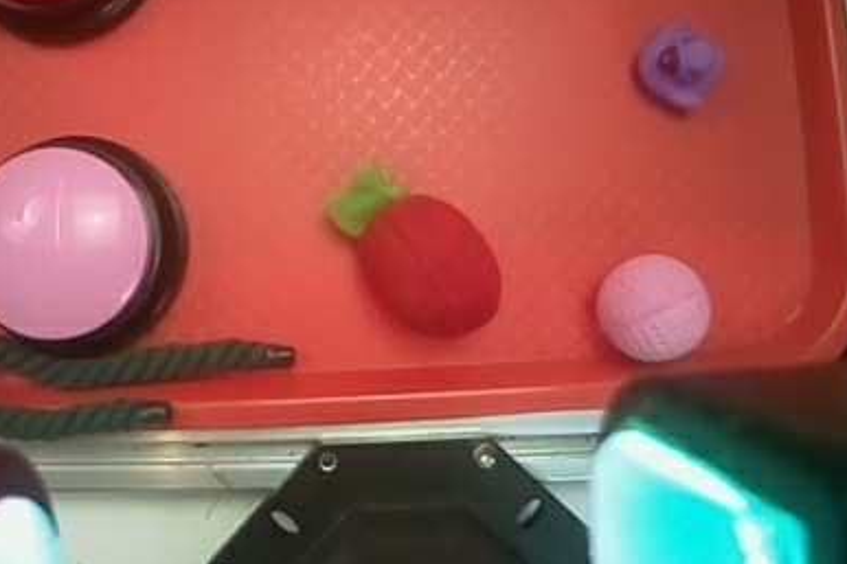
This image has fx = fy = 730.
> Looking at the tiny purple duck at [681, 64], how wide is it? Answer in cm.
3.2 cm
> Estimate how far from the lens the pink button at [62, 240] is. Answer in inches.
10.4 in, roughly.
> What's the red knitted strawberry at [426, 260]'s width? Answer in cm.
4.3 cm, roughly.
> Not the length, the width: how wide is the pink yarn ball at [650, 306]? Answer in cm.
4.0 cm
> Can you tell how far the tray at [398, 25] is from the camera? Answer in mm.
I'd say 306 mm.
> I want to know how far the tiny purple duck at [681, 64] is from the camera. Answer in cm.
It's roughly 28.1 cm from the lens.
